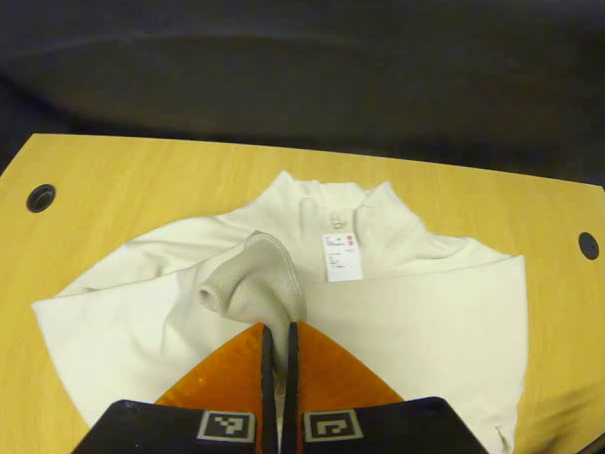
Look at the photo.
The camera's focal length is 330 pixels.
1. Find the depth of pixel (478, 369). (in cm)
24.8 centimeters
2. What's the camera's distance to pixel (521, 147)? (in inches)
13.6 inches
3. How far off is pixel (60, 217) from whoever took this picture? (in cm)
36.8 centimeters
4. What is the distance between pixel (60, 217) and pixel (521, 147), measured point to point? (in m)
0.656 meters
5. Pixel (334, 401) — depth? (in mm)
85 millimeters
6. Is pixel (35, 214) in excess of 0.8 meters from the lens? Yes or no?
no
